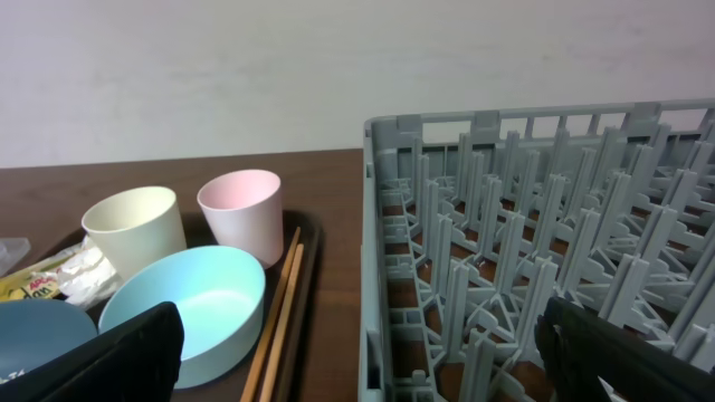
The left/right displacement of the white cup located at (140,245) relative to the tool tip is 18.4 cm to the left.
The light-blue bowl located at (209,278) lies roughly 27.8 cm from the fingertips.
The arm's lateral step to align the jaws with the pink cup located at (239,197) is 12.1 cm to the left.
From where the picture was taken, the white cup located at (140,245) is about 30.8 cm away.
